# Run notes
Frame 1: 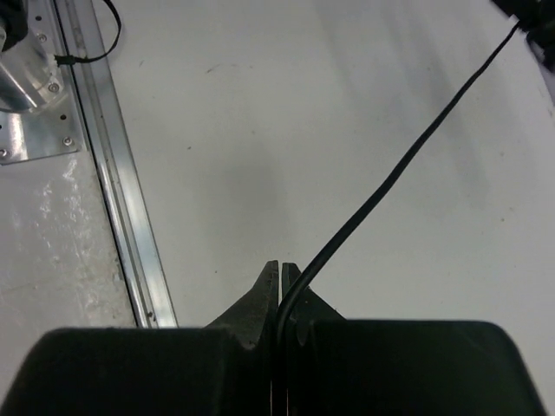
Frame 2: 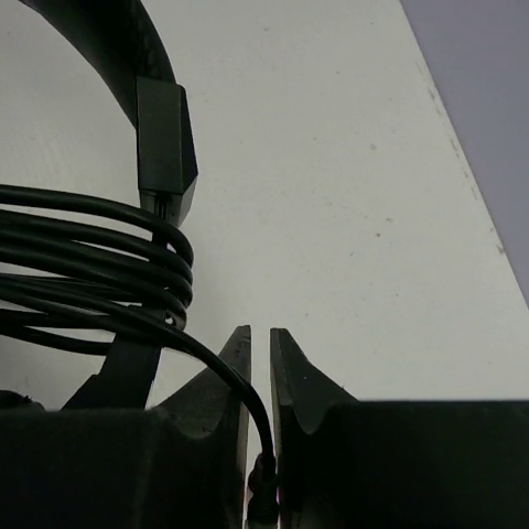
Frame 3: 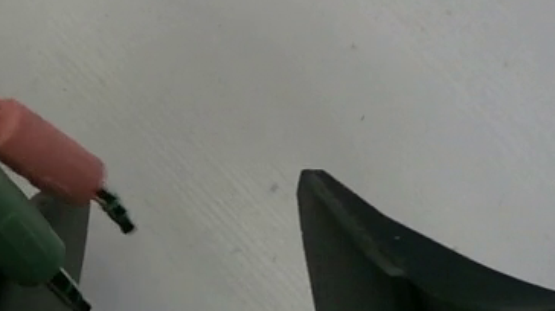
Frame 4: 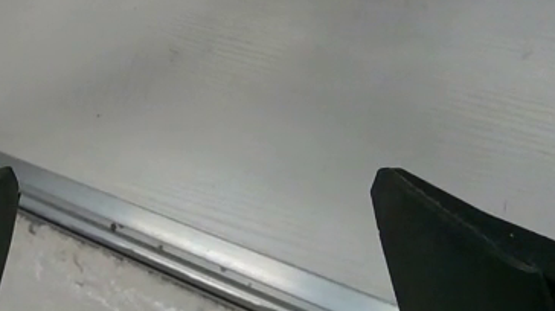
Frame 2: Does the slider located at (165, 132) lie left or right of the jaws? From what I can see, left.
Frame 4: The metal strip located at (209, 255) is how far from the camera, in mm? I'd say 405 millimeters.
